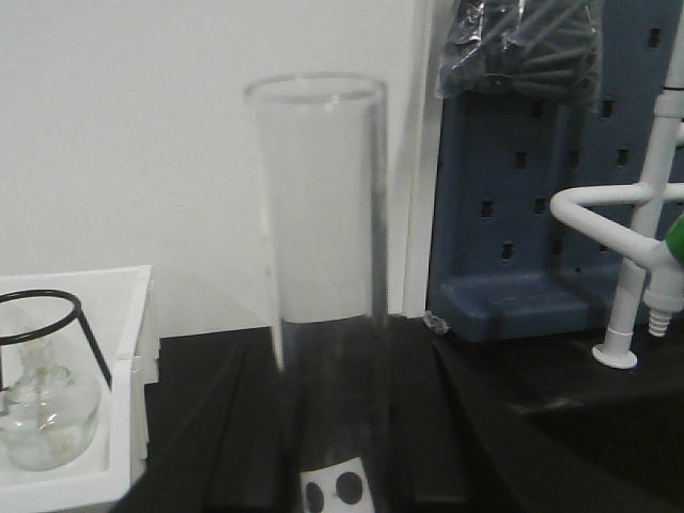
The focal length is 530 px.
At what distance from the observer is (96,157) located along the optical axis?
1.752 ft

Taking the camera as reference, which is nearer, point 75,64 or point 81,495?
point 81,495

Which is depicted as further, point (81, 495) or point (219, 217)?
point (219, 217)

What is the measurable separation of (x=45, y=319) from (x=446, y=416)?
0.413 m

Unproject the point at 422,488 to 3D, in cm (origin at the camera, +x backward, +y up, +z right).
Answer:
(-7.5, -3.5, 1.1)

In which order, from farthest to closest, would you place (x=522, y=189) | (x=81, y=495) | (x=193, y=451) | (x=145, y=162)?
(x=522, y=189) > (x=145, y=162) > (x=81, y=495) > (x=193, y=451)

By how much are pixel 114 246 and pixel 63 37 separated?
208 millimetres

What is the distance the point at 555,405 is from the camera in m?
0.506

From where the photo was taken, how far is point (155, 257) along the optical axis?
1.903 ft

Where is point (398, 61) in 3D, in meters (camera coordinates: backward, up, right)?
(-0.578, 0.196, 0.060)

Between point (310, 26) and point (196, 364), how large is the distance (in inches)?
14.62

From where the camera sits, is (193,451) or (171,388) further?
(171,388)

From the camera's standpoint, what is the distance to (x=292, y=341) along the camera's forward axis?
0.093 m

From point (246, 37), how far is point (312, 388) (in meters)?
0.505

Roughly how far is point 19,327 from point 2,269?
17.5 cm

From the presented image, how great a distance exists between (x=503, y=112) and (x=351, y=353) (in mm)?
554

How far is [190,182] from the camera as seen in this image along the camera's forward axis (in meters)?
0.564

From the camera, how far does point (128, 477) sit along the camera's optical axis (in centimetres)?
32.1

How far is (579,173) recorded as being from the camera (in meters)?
0.642

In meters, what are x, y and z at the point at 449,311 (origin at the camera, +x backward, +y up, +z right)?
(-0.611, -0.082, 0.123)

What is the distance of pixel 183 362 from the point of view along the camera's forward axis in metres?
0.560

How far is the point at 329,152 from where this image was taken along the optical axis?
3.36 inches

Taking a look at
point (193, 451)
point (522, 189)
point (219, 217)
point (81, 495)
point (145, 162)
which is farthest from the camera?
point (522, 189)
